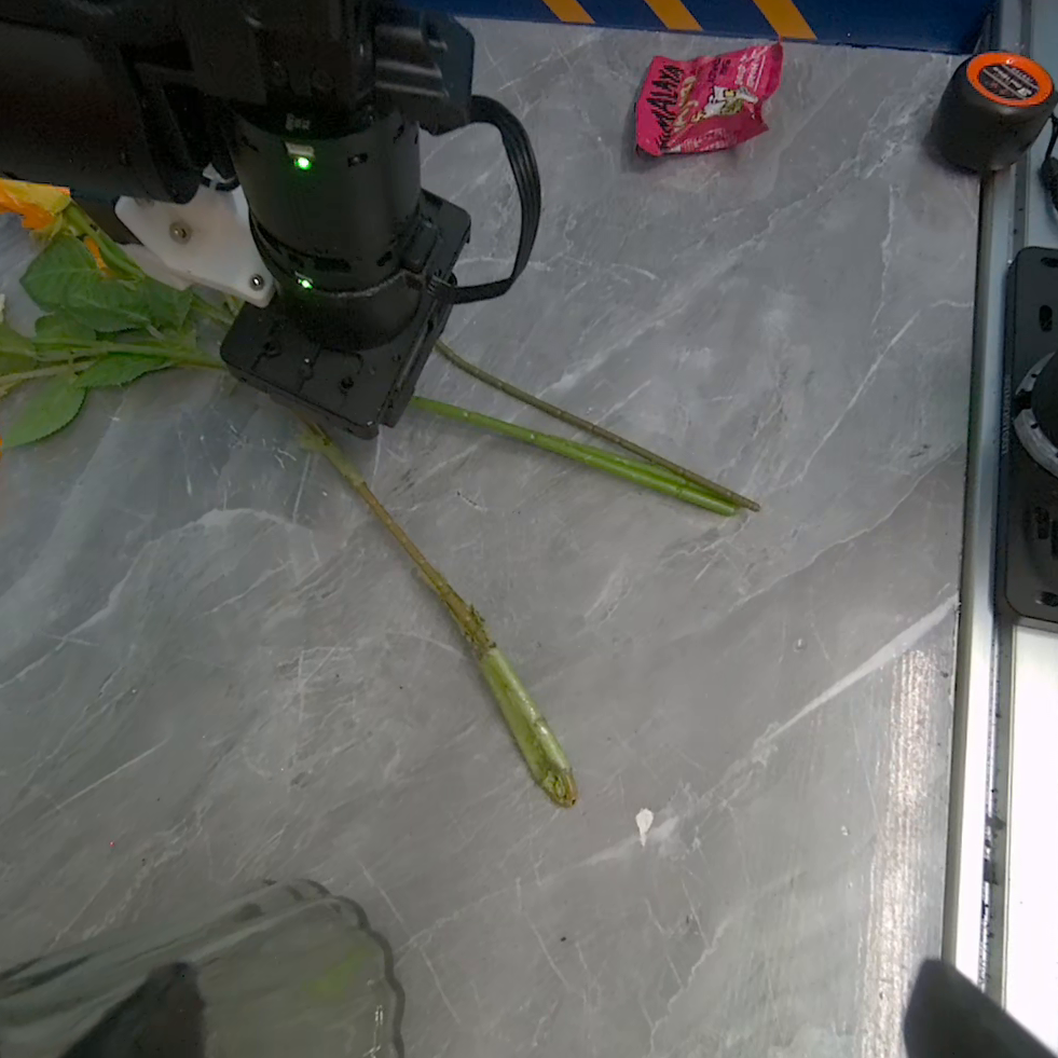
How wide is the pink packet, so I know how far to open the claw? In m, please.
0.079

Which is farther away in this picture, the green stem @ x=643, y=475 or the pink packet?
pink packet

